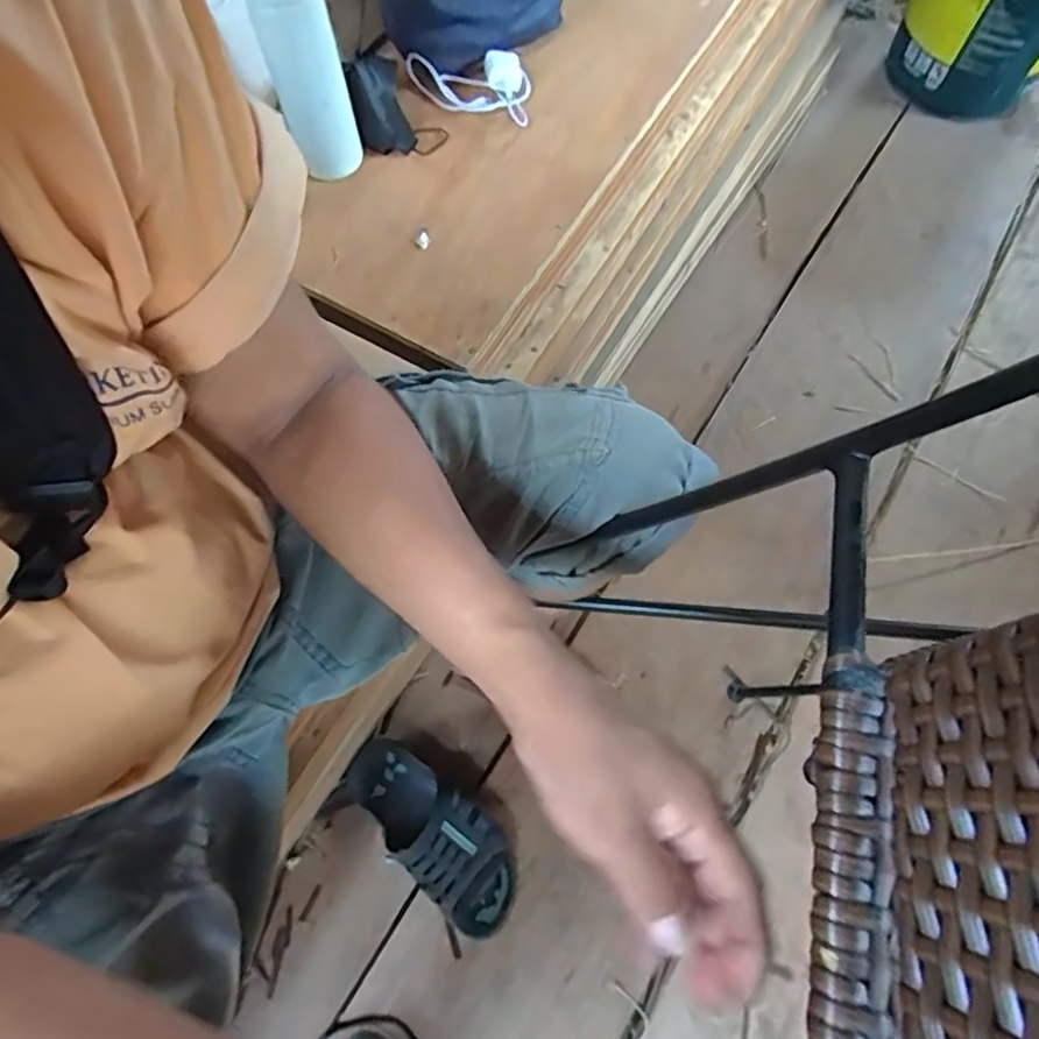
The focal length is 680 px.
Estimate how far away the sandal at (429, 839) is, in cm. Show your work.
Edges: (361, 748), (507, 916)
Real size ≈ 24.6 cm
Size in the image = √((507 - 361)² + (916 - 748)²) = 223 px
Depth = focal length × real size / size in the image = 680 × 24.6 / 223 = 75.0 cm
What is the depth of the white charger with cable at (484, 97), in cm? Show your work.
Edges: (407, 74), (531, 85)
Real size ≈ 14.3 cm
Size in the image = √((531 - 407)² + (85 - 74)²) = 124 px
Depth = focal length × real size / size in the image = 680 × 14.3 / 124 = 78.4 cm
